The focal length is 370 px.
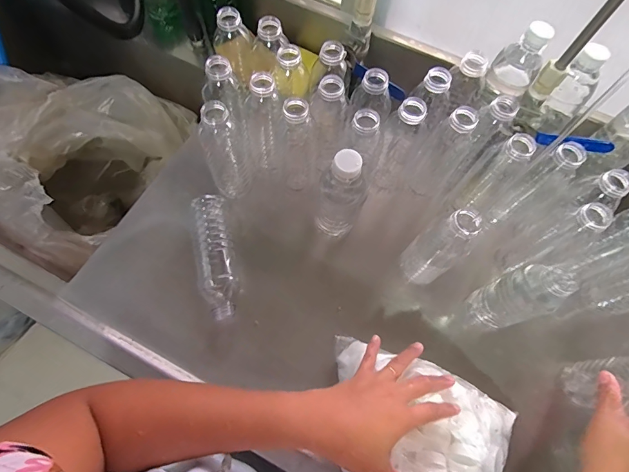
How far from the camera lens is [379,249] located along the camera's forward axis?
0.713 metres

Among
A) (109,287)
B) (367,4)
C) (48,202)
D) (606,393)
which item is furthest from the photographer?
(48,202)

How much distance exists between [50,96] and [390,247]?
0.730 metres

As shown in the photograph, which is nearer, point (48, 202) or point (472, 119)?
point (472, 119)

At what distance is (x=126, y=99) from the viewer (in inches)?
27.75

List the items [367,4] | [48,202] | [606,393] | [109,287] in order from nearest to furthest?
[606,393]
[367,4]
[109,287]
[48,202]

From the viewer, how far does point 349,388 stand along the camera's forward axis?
0.369 metres

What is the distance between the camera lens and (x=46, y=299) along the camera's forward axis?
0.512 m

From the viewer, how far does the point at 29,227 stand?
23.52 inches

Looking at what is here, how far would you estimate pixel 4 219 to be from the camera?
616 millimetres

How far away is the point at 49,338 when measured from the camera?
137.0cm

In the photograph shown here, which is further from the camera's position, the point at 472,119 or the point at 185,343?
the point at 185,343

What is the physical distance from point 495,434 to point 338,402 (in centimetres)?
19.7

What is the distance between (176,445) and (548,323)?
538 mm

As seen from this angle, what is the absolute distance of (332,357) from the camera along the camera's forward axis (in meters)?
0.497

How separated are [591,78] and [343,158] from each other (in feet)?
1.100

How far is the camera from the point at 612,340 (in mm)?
525

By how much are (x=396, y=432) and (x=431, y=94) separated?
402 millimetres

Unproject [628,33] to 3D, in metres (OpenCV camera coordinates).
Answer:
(0.428, -0.275, 0.505)

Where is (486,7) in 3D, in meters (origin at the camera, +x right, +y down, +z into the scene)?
(0.271, -0.358, 0.581)

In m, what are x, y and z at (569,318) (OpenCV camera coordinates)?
(0.379, 0.122, 0.551)

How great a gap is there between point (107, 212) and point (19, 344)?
2.869ft

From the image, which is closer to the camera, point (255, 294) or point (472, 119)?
point (472, 119)
